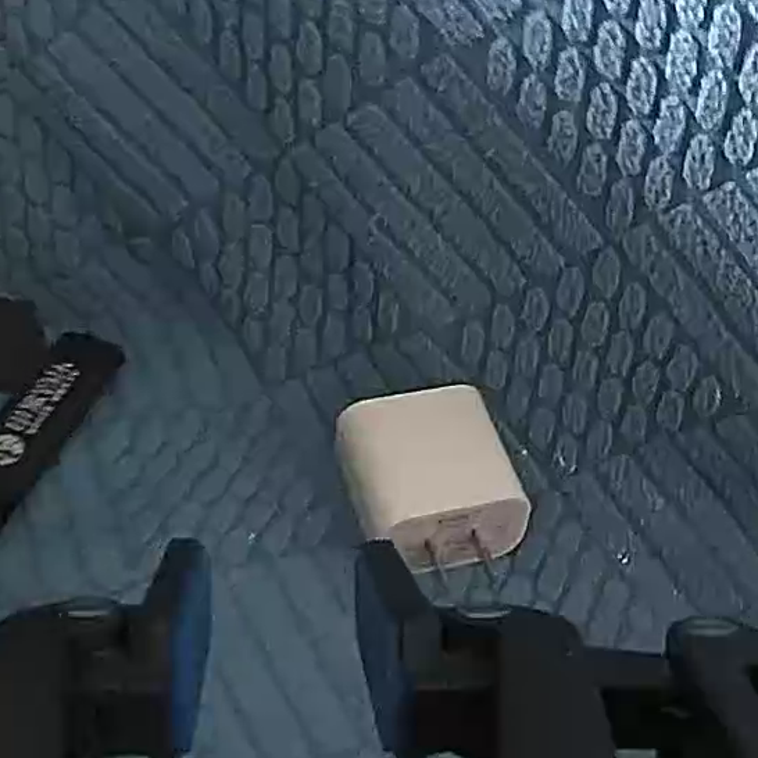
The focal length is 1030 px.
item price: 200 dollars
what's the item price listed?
200 dollars
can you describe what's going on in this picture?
a pale, rounded plug with two metal prongs is lying on a bluish-grey textured surface patterned with ovals and stripes. the dark fingers of a gripper reach in from the bottom, and a black item with light lettering sits at the left edge.
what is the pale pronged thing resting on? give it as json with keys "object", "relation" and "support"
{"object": "pale plug with two prongs", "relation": "on", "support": "bluish-grey textured surface"}
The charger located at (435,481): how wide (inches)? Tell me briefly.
It measures about 1.7 inches.
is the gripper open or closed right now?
the gripper is open.
